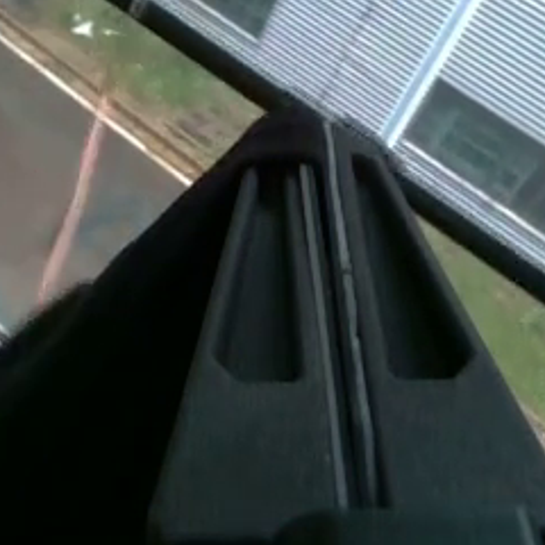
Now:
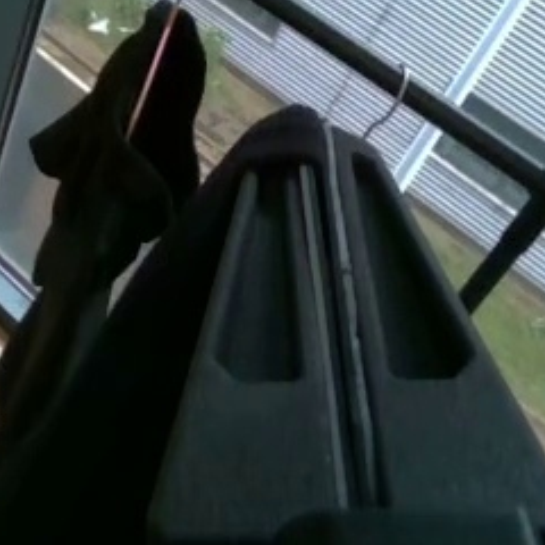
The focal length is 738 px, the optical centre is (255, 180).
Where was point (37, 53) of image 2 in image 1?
out of view
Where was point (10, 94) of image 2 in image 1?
out of view
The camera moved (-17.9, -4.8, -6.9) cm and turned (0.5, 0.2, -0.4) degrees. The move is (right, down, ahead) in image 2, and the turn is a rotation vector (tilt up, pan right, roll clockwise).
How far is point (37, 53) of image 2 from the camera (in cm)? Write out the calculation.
Same point in image 1: out of view, so can't triangulate
Depth by eye ≈ 150.5 cm
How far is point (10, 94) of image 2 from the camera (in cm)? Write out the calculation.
Same point in image 1: out of view, so can't triangulate
Depth by eye ≈ 155.0 cm
